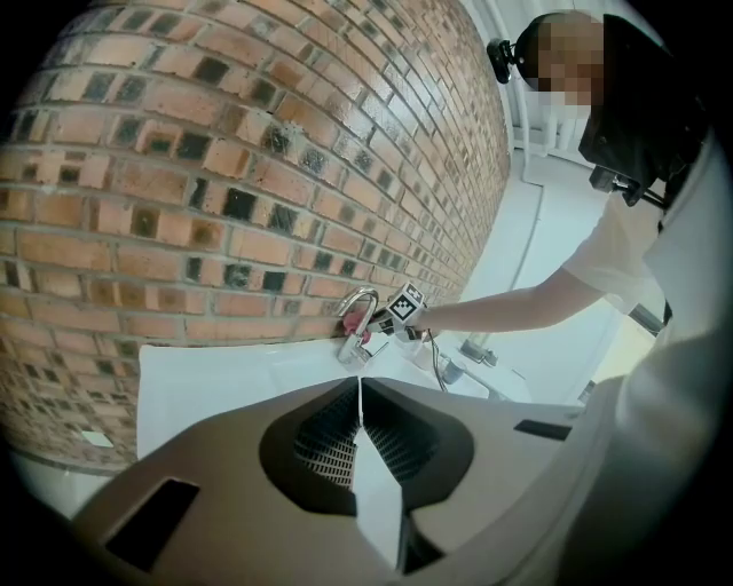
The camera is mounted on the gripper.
[request] Estimate the distance between the camera and the surface at column 389, row 252.
A: 219 inches
B: 45 inches
C: 21 inches
D: 100 inches
[reply] C
[request] Of the surface at column 272, row 226 and the faucet located at column 351, row 347, which has the smaller depth?
A: the faucet located at column 351, row 347
B: the surface at column 272, row 226
[reply] B
[request] Which is at less depth: the surface at column 393, row 346 or the surface at column 313, row 205?
A: the surface at column 313, row 205
B: the surface at column 393, row 346
[reply] A
[request] Find the real distance, not the image one, between the surface at column 313, row 205 and the faucet located at column 351, row 347.
A: 28 inches
B: 8 inches
C: 15 inches
D: 5 inches
[reply] C
[request] Depth estimate for the surface at column 207, row 333, please.
A: 7 inches
B: 4 inches
C: 11 inches
[reply] C
[request] Guess how far the surface at column 460, row 150 is from the lens.
A: 4 inches
B: 21 inches
C: 2 inches
D: 10 inches
[reply] B
